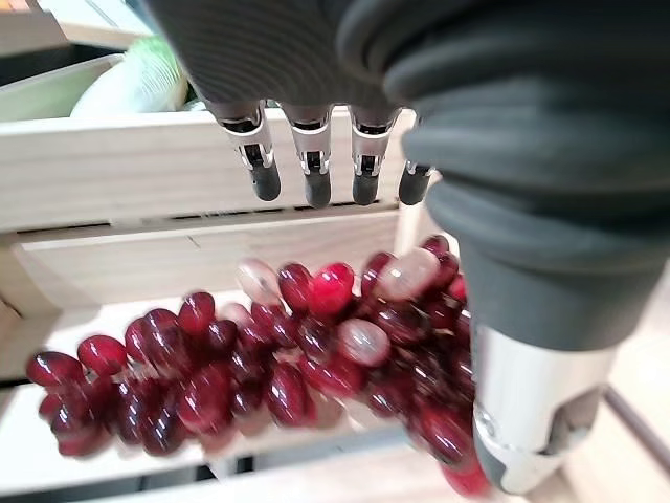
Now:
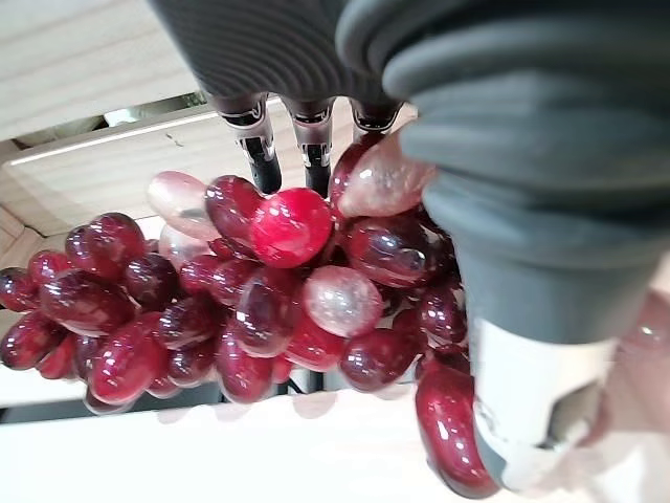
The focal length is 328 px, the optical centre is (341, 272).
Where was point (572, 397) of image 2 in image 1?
on the gripper
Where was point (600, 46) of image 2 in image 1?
on the gripper
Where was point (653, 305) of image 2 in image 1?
hidden
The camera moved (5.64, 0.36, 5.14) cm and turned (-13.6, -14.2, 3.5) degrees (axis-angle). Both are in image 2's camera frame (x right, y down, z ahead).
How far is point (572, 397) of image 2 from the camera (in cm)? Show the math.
Same point in image 1: it moves with the camera, so can't triangulate
Estimated depth: about 6.1 cm
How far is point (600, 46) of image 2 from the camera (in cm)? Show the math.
Same point in image 1: it moves with the camera, so can't triangulate
Estimated depth: about 3.6 cm
